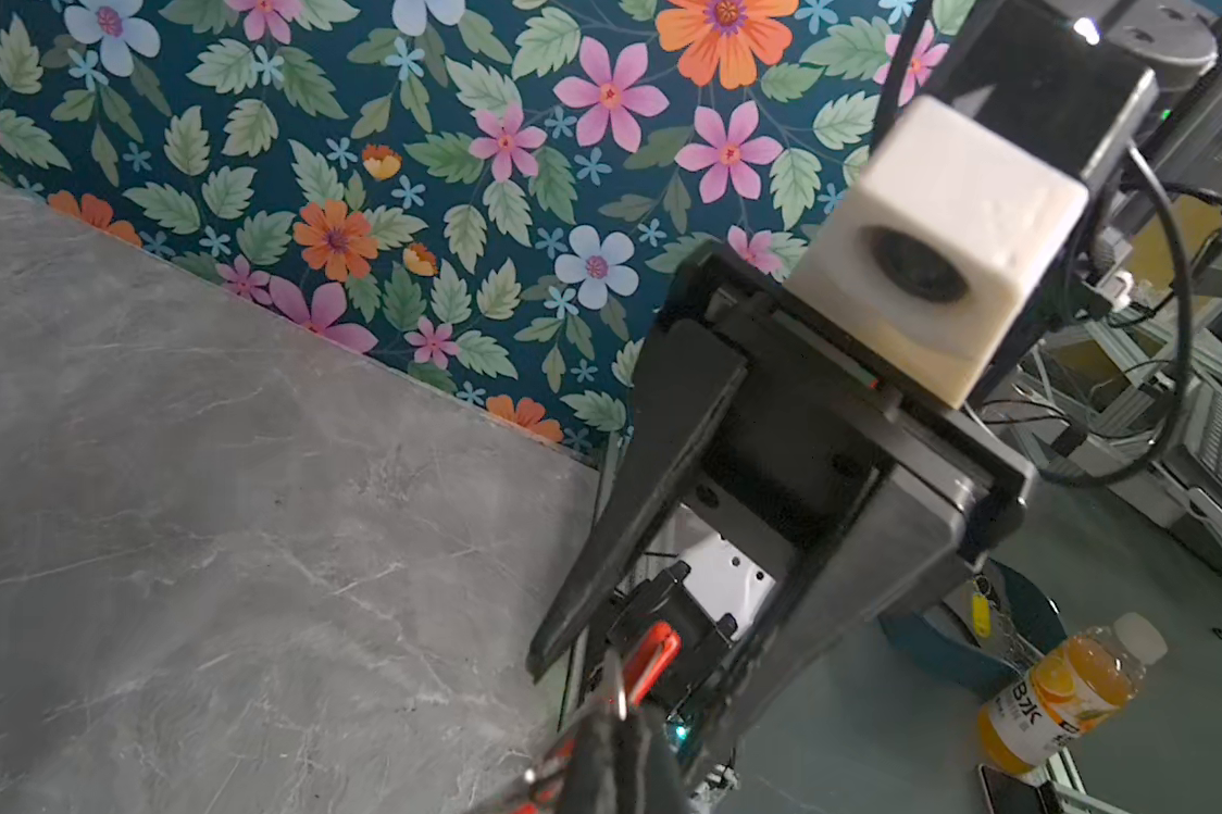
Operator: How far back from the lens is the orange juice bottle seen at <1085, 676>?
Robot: It's 27 inches away.
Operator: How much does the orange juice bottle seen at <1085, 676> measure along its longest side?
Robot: 8 inches.
